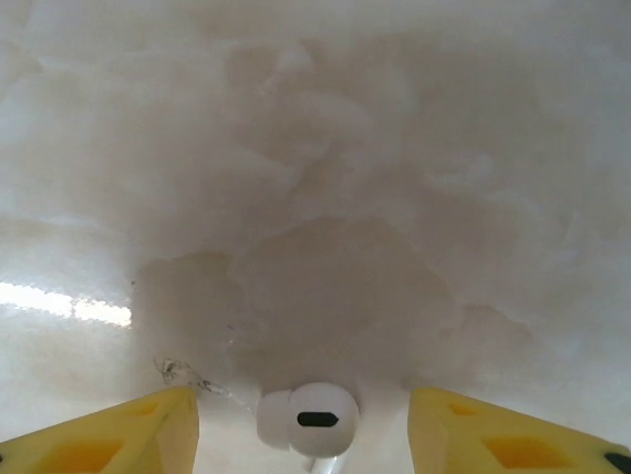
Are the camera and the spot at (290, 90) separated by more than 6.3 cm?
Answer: Yes.
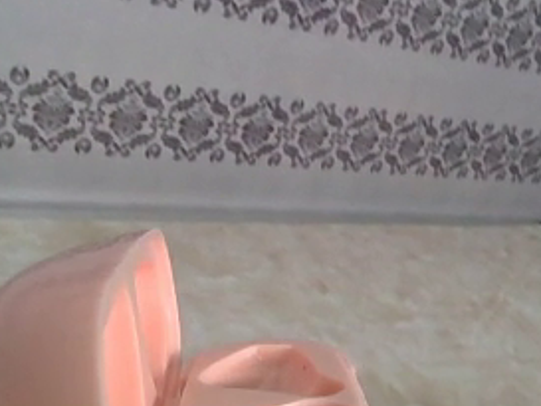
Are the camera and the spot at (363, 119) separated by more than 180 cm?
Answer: No.
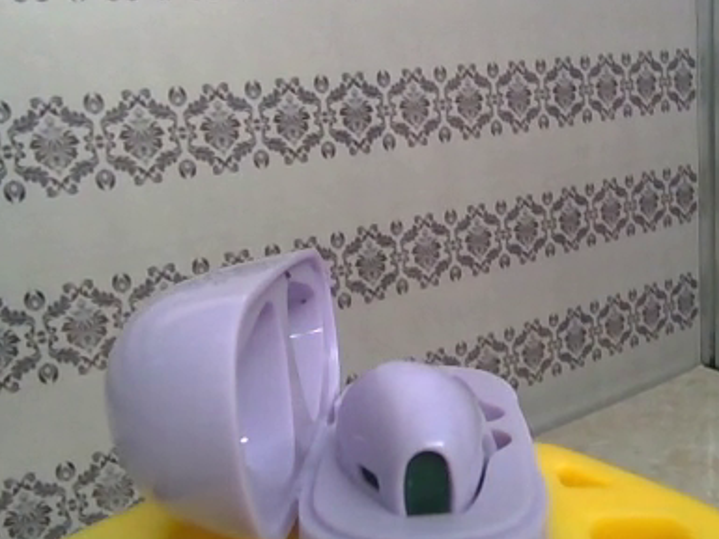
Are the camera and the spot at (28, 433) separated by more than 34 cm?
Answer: Yes.
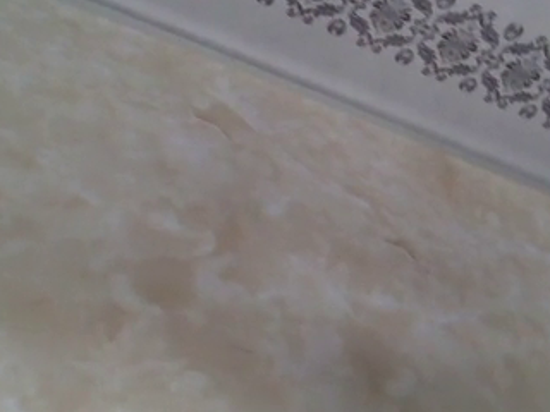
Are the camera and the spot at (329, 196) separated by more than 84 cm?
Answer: No.
